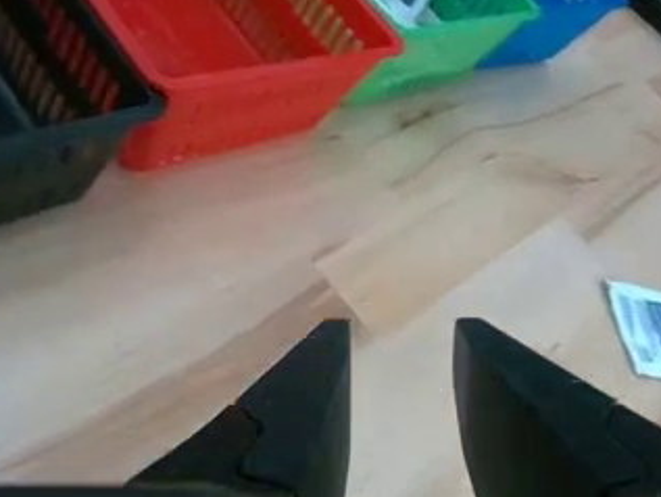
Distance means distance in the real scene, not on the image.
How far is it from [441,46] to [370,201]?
0.260ft

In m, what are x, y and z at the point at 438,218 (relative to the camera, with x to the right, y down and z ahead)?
(0.048, -0.014, 0.300)

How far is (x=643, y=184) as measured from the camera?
15.58 inches

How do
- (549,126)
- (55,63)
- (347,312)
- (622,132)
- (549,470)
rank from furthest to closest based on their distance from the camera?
1. (622,132)
2. (549,126)
3. (347,312)
4. (55,63)
5. (549,470)

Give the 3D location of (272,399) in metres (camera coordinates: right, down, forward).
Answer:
(-0.006, 0.017, 0.076)

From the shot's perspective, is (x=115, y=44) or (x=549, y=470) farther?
(x=115, y=44)

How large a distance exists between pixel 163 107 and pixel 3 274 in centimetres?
7.0

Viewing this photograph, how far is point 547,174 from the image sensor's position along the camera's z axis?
35.9cm

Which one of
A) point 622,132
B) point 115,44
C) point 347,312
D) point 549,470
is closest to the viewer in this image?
point 549,470

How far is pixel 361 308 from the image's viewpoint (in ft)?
0.82

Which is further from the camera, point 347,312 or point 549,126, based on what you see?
point 549,126

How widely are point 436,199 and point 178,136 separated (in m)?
0.13

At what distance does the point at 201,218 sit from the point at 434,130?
146mm

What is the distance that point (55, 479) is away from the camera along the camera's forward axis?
17.5 cm

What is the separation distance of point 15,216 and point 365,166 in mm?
148

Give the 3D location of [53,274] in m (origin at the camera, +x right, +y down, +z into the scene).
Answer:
(-0.085, 0.008, 0.208)

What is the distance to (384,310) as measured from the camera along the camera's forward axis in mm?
254

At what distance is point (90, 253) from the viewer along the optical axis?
21.7cm

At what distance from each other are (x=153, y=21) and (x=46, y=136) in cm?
14.5

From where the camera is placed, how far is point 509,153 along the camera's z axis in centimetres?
35.5

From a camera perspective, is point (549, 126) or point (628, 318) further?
point (549, 126)

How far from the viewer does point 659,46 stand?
21.55 inches

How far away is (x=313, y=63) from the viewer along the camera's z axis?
9.03 inches
